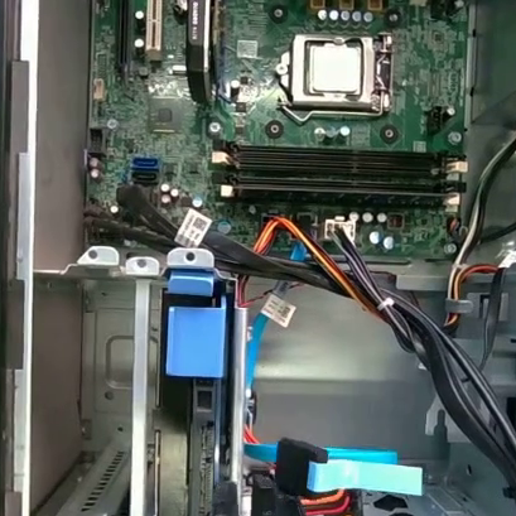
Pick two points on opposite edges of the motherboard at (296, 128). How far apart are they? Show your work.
Real size ~ 24.4 cm
Opposite edges: (90, 126), (463, 130)
Apparent size = sqrt((463 - 90)**2 + (130 - 126)**2) = 373 px
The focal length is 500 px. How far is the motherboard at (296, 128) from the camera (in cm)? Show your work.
Distance = focal length * real size / apparent size = 500 * 24.4 / 373 = 32.7 cm
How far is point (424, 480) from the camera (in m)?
0.339
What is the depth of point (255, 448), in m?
0.235
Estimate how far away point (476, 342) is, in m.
0.284
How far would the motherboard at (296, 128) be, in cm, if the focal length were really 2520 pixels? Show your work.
Distance = focal length * real size / apparent size = 2520 * 24.4 / 373 = 164.8 cm
